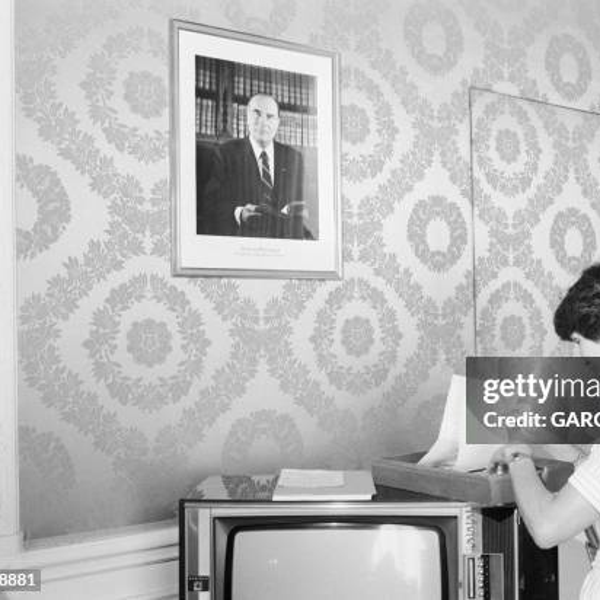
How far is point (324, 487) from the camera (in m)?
1.510
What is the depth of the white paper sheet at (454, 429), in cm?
158.7
